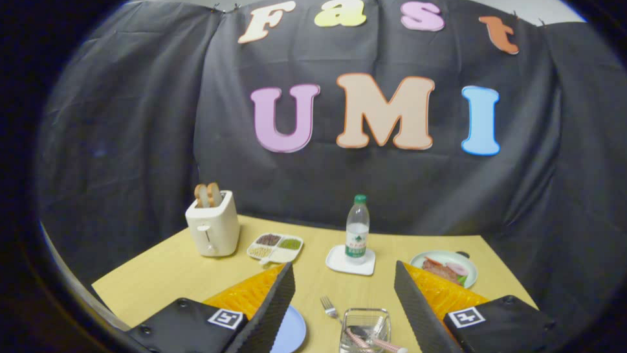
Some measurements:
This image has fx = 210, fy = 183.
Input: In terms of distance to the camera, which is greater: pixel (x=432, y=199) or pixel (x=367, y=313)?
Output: pixel (x=432, y=199)
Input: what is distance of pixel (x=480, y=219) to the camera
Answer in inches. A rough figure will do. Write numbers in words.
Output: twenty-five inches
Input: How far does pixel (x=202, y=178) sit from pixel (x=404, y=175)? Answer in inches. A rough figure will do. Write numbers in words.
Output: thirty-nine inches
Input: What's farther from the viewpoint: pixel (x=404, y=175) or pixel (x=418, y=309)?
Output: pixel (x=404, y=175)
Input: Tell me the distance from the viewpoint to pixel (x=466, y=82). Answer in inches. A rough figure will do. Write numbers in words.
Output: twenty-one inches
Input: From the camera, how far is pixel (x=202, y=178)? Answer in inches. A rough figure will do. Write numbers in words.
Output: forty-one inches
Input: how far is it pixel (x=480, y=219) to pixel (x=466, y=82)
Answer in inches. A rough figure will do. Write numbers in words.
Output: twenty-four inches
